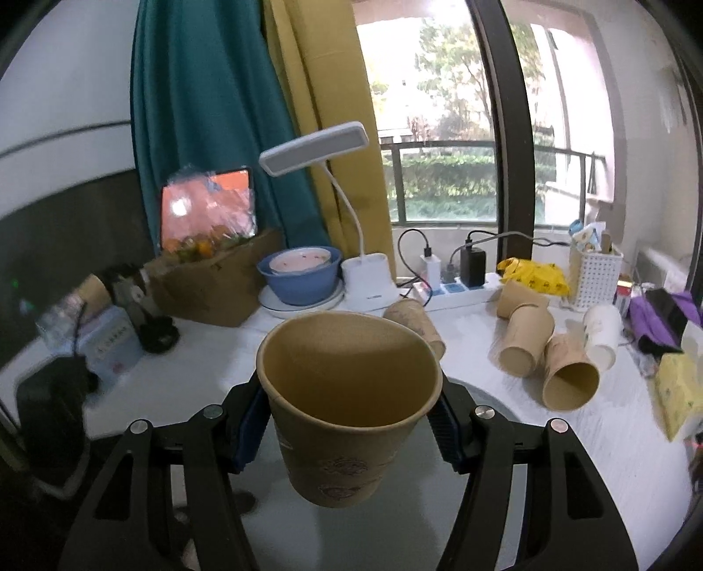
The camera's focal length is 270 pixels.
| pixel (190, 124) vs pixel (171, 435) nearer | Pixel (171, 435). |
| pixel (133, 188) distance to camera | 467 millimetres. |
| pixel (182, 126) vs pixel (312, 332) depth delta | 410 millimetres. |
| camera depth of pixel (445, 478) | 194 millimetres. |
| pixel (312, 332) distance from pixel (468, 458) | 79 millimetres. |
